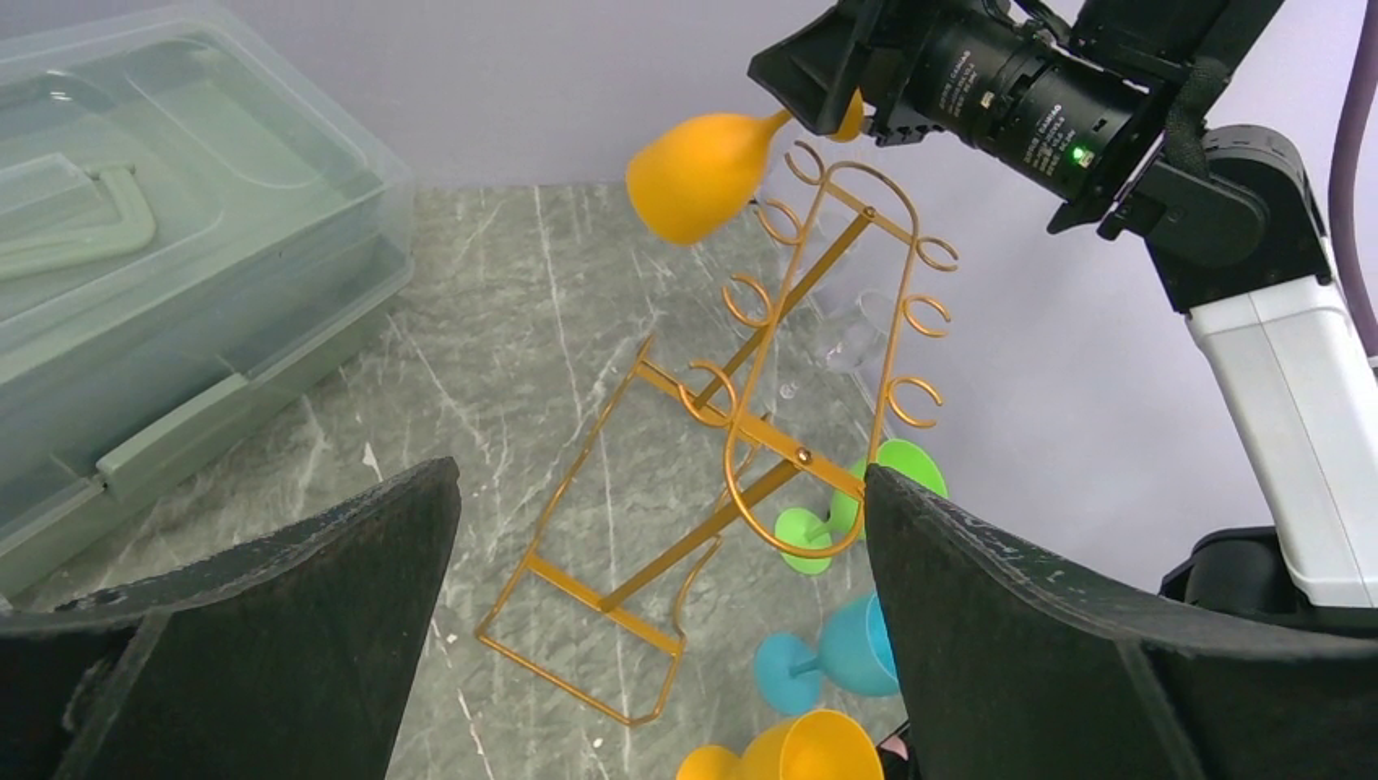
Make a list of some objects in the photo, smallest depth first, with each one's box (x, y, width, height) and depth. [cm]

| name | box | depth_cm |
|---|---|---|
| clear plastic storage box | [0, 5, 413, 588] | 38.6 |
| blue plastic goblet | [754, 593, 145, 124] | 54.3 |

